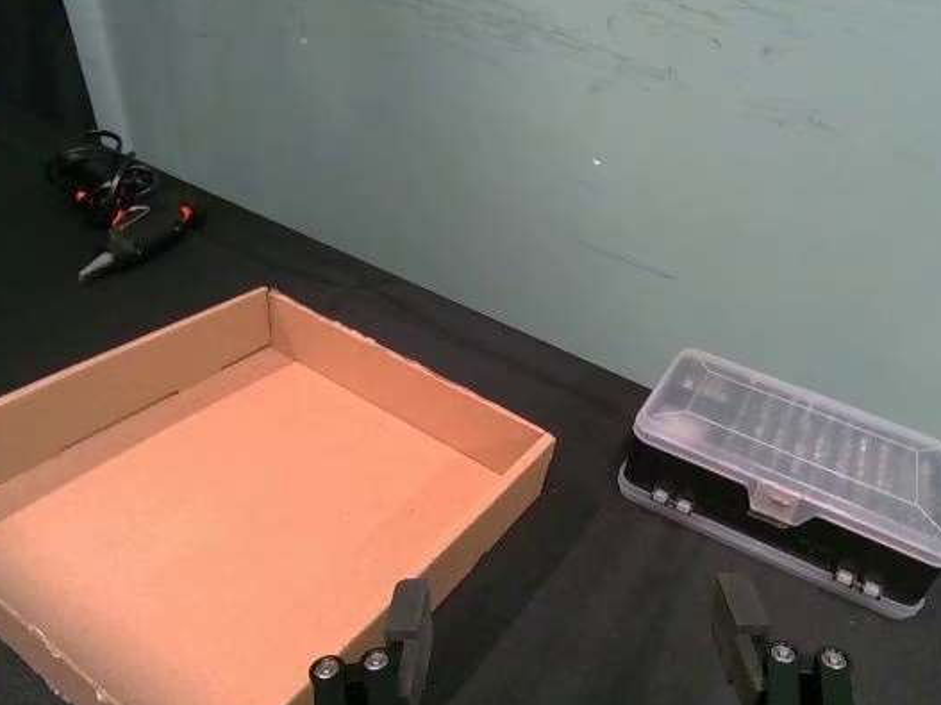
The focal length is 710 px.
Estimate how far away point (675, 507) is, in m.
0.353
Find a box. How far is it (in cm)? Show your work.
Pixel: (193, 513)
Edges: (43, 675), (358, 334)
Apparent span = √((358 − 43)² + (675 − 334)²) = 464 px
Physical span ≈ 20.7 cm
Distance = focal length × physical span ÷ apparent span = 710 × 20.7 ÷ 464 = 31.7 cm
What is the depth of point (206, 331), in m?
0.383
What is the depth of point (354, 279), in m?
0.512
